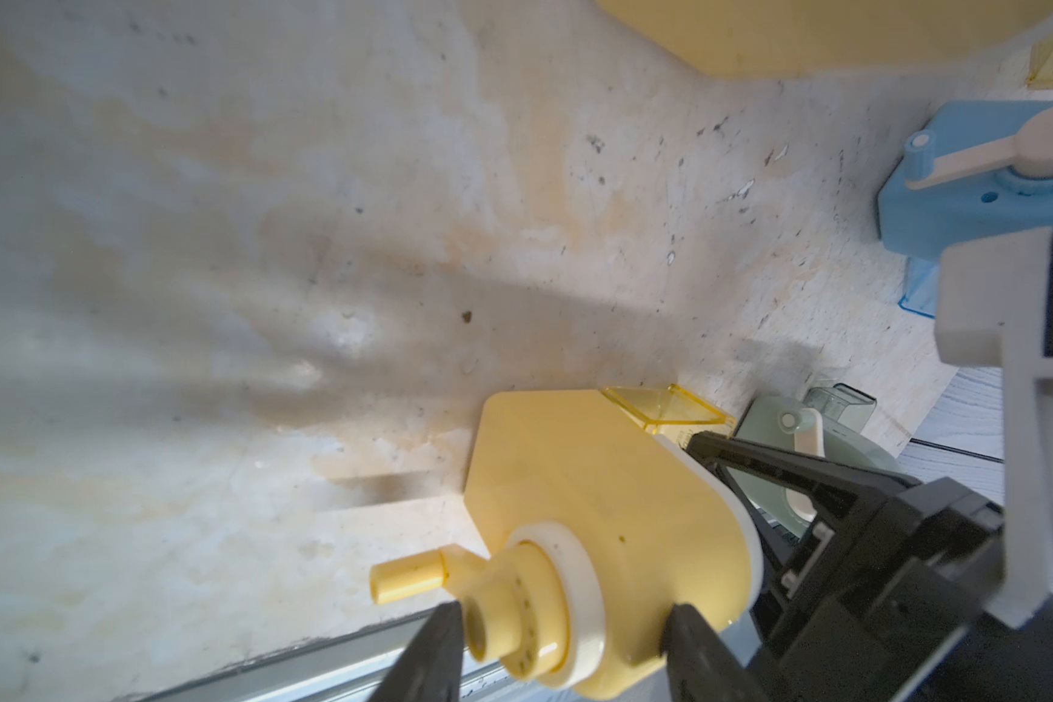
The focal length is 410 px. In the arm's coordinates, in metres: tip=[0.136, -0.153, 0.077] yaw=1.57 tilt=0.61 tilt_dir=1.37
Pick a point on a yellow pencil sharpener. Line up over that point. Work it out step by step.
Yellow pencil sharpener: pixel (601, 491)
Spot straight below the gripper: (547, 605)
Offset right in the picture ≈ 0.023 m
Offset up in the picture ≈ 0.012 m
Picture right, in the arm's axes = (cos(yaw), sin(yaw)) = (cos(1.57), sin(1.57)) = (0.001, 1.000)
Picture up, in the arm's axes = (-sin(yaw), cos(yaw)) = (-1.000, 0.001)
Move = offset right × picture right + offset up × picture up = 0.023 × (0.001, 1.000) + 0.012 × (-1.000, 0.001) = (-0.012, 0.023) m
Goal = tip + move = (0.136, -0.153) + (-0.012, 0.023) = (0.124, -0.130) m
Length of the move = √((-0.012)² + 0.023²) = 0.026 m
Already lined up (within 0.02 m)? 0.026 ≥ 0.02, so no
